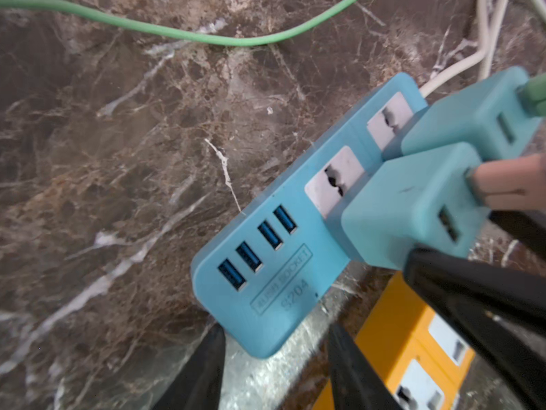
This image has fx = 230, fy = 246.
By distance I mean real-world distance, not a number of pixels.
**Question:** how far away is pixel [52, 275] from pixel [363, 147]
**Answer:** 15.2 centimeters

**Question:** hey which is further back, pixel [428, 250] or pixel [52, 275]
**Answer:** Pixel [52, 275]

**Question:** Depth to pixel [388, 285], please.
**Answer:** 15.5 centimeters

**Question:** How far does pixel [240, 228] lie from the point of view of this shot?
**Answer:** 9.5 centimeters

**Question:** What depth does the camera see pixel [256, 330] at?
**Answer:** 9.4 centimeters

